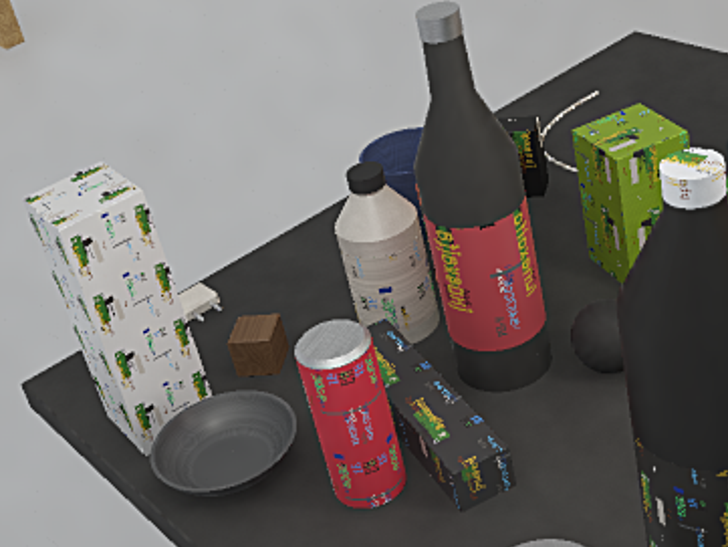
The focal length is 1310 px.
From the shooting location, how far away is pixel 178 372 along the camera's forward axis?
102.3cm

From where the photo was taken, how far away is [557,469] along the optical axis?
92.7cm

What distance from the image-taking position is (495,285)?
0.958 metres

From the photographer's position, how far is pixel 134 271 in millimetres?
968

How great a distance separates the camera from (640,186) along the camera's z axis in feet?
3.400

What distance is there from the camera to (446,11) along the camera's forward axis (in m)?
0.878

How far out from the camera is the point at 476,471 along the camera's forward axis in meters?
0.899

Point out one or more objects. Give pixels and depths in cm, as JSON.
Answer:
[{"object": "bottle", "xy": [386, 255], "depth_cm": 104.0}]
